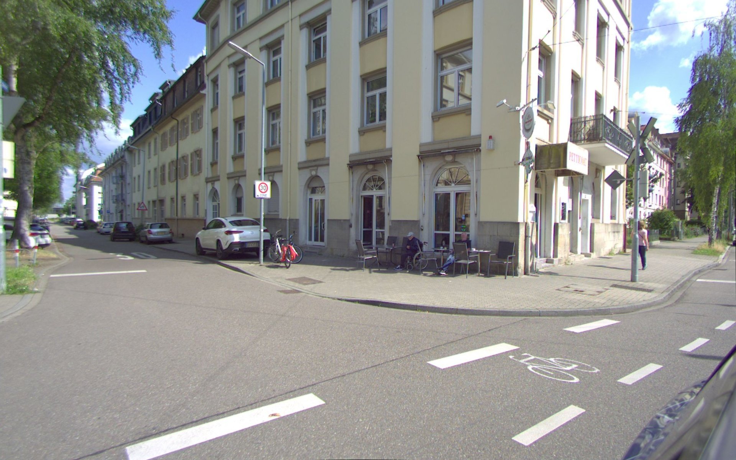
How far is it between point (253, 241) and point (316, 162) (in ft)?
15.5

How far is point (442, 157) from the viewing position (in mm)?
13122

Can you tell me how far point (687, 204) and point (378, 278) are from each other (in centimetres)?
9468

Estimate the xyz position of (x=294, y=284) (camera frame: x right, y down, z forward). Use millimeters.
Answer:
(-1862, 1530, 10288)

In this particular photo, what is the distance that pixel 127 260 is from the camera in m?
15.0

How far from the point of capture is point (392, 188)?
1447 cm

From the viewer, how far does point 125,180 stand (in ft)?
171

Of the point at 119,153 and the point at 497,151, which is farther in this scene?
the point at 119,153

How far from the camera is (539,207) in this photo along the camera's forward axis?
13.5m

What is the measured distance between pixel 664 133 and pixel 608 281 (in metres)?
90.1

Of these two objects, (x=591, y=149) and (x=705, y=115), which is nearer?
(x=591, y=149)

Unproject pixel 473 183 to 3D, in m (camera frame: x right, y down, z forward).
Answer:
(3.60, -1.31, 12.33)

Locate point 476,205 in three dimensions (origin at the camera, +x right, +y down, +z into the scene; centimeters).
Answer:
(365, -64, 1226)

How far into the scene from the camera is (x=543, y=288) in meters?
9.20

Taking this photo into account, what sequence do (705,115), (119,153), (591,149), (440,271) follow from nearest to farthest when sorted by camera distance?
(440,271), (591,149), (705,115), (119,153)

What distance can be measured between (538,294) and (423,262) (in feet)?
16.2

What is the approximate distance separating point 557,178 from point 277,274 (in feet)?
33.6

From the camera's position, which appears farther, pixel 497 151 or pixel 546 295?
pixel 497 151

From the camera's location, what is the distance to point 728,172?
2441 cm

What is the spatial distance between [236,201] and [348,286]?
15.8m

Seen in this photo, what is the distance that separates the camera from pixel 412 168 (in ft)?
45.5

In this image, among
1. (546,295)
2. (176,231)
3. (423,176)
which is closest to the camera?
(546,295)

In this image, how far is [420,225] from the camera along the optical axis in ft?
44.9
